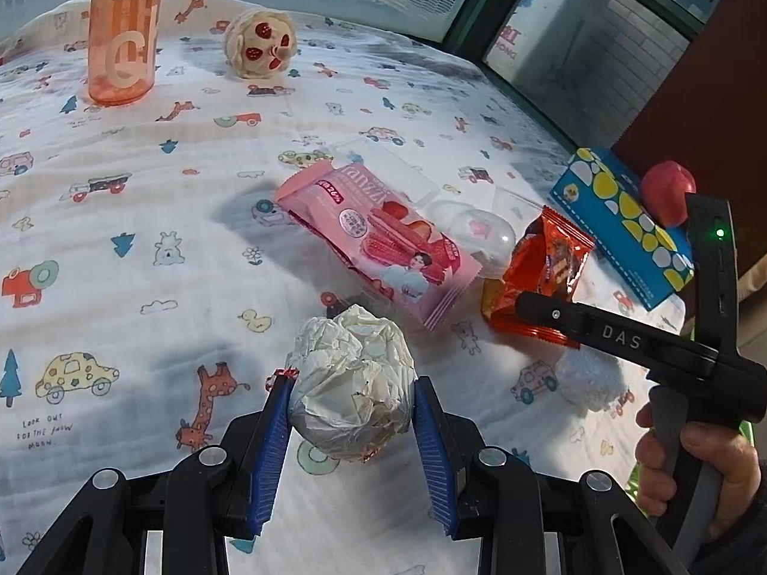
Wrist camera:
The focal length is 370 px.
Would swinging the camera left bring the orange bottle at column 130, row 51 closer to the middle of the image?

yes

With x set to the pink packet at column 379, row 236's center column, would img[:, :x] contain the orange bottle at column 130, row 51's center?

yes

